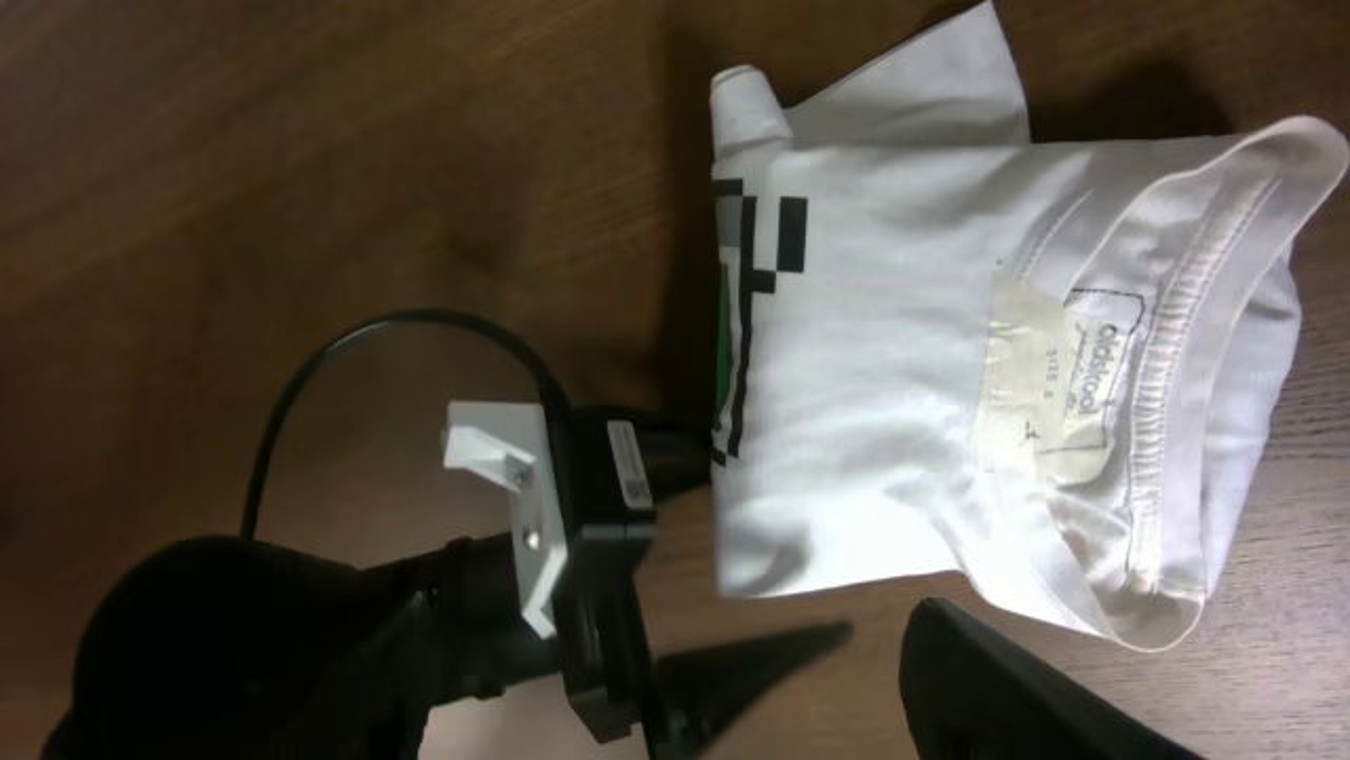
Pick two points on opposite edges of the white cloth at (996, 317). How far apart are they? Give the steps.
Actual size ≈ 19.8 cm
Opposite edges: (727, 282), (1290, 357)
Apparent size = √((1290 - 727)² + (357 - 282)²) = 568 px
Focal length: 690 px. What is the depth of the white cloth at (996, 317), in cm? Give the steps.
Distance = focal length · actual size / apparent size = 690 · 19.8 / 568 = 24.1 cm
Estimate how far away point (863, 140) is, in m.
0.27
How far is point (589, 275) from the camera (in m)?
0.33
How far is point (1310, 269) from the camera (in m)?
0.25
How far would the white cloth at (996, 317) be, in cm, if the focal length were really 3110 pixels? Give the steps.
Distance = focal length · actual size / apparent size = 3110 · 19.8 / 568 = 108.4 cm
